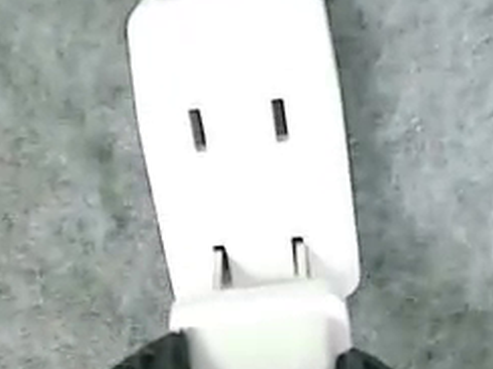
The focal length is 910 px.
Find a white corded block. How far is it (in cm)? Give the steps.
Position in the image: (233, 47)
Opposite edges: (141, 131), (339, 104)
Apparent size = √((339 - 141)² + (131 - 104)²) = 200 px
Physical size ≈ 2.9 cm
Distance from the camera = focal length × physical size / apparent size = 910 × 2.9 / 200 = 13.2 cm
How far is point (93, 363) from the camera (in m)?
0.173
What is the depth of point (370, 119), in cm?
15.1
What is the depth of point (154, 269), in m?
0.164
